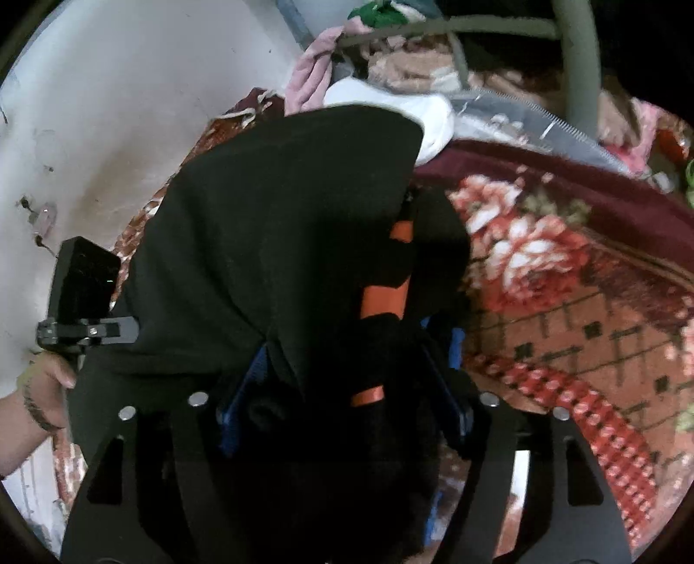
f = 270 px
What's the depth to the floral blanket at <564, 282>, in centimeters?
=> Close to 15.6 centimeters.
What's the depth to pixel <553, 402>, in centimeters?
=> Close to 12.3 centimeters.
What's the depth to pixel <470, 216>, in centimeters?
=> Close to 24.3 centimeters.
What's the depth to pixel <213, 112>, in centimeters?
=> Close to 68.4 centimeters.
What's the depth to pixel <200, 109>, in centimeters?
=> Close to 65.5 centimeters.
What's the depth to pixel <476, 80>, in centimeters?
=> Close to 30.0 centimeters.
